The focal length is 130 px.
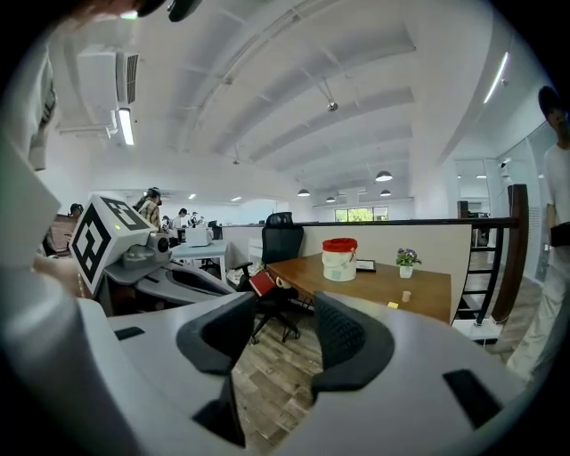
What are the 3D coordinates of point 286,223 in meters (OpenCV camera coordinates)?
(0.039, -0.016, 1.408)

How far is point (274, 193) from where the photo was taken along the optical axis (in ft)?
19.960

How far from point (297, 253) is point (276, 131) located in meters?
3.785

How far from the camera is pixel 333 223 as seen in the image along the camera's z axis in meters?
1.224

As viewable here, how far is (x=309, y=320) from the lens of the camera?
1242 mm

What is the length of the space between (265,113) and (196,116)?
161.5cm

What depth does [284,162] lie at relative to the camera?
533.9 cm

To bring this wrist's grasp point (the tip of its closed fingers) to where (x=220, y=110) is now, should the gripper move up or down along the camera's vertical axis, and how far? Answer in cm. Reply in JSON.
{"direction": "up", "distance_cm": 263.3}

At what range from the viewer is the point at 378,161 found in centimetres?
432.5

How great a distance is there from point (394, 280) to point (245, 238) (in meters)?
2.007

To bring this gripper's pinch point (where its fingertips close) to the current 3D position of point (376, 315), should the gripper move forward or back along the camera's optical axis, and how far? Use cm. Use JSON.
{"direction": "back", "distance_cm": 5.3}

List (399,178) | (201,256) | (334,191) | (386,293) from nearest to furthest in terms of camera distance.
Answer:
(386,293) → (201,256) → (399,178) → (334,191)

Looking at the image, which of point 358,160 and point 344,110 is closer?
point 344,110

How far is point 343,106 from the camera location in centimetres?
245.8

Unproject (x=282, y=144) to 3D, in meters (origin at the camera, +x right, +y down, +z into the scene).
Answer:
(0.006, -2.724, 4.184)

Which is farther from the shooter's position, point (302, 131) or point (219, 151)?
point (219, 151)

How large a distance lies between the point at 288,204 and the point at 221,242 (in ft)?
15.479

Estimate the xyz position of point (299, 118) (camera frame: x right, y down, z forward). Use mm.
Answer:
(451, -2811, 2981)

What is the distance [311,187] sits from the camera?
6.812 metres

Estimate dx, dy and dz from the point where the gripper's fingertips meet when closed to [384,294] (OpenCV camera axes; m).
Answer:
(0.422, 0.232, 0.329)

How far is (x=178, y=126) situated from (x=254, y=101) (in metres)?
1.905

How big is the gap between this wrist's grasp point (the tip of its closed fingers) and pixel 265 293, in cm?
109.6

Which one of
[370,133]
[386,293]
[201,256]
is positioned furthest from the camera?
[370,133]

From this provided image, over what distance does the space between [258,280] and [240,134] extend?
4.018 m

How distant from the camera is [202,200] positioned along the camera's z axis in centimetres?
530.5

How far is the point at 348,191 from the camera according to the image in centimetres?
624.3

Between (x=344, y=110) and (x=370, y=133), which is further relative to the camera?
(x=370, y=133)
